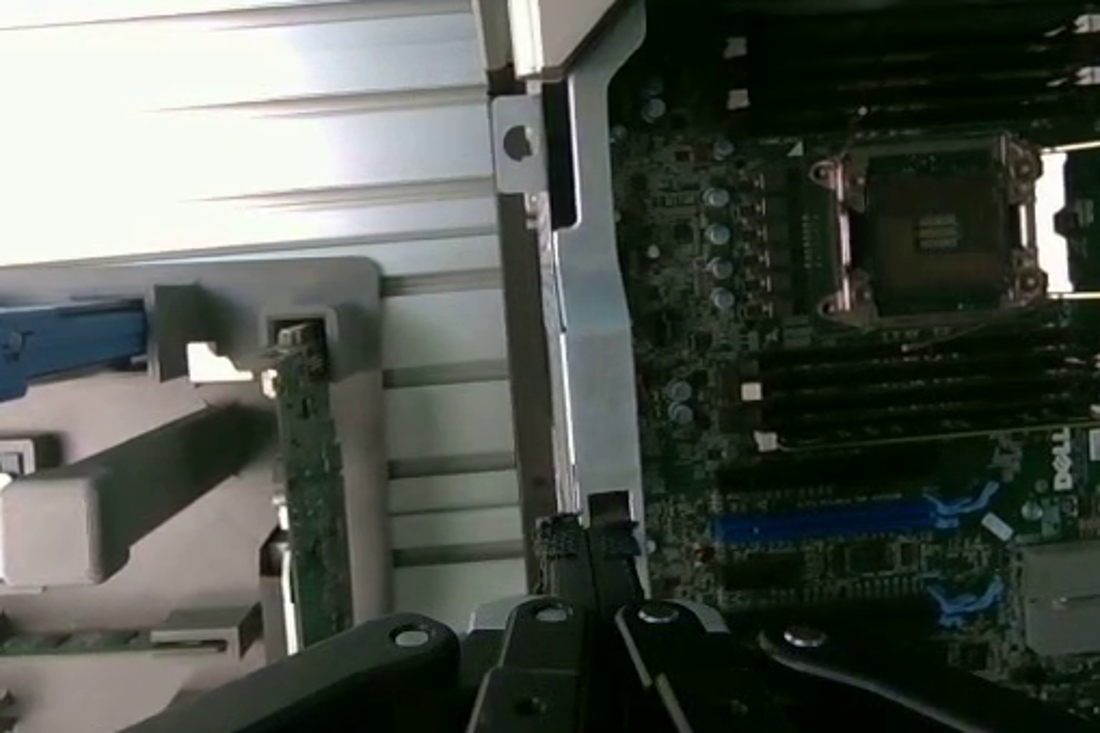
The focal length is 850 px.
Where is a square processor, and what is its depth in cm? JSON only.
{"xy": [932, 232], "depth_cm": 34.9}
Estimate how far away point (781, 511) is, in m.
0.354
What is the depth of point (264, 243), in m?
0.367
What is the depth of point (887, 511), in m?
0.354
